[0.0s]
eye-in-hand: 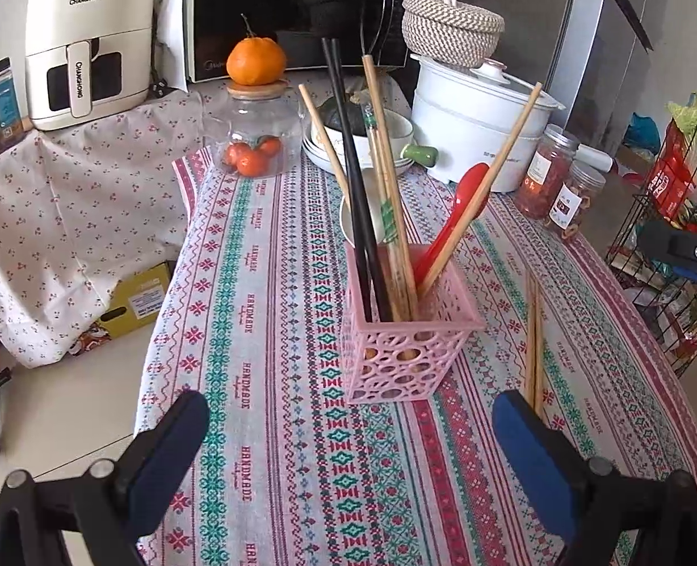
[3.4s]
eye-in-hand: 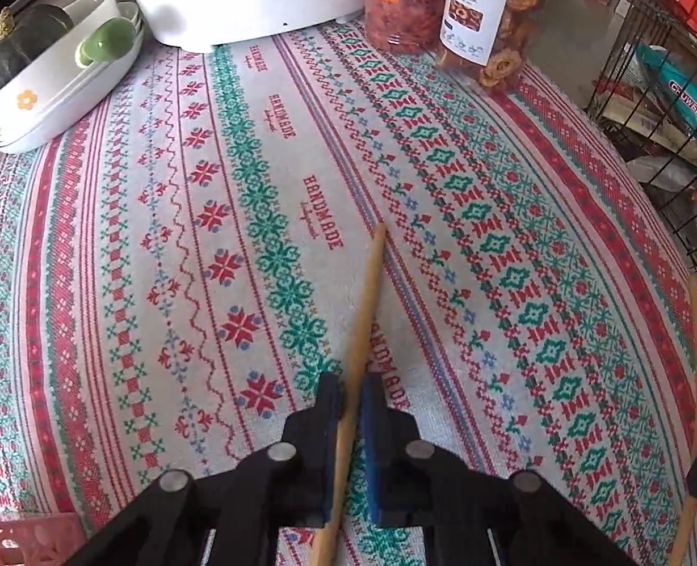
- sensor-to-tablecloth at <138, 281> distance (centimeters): 14.3
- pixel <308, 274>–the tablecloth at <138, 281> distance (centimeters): 8.2
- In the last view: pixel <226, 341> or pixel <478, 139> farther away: pixel <478, 139>
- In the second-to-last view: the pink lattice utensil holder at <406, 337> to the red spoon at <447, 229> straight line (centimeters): 8.2
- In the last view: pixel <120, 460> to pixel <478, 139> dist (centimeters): 23.6
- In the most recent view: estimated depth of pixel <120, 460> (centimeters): 11.2
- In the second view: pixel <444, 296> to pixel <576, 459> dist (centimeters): 9.2
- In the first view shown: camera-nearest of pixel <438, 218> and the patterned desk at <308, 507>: patterned desk at <308, 507>
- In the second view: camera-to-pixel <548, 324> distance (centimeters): 13.1
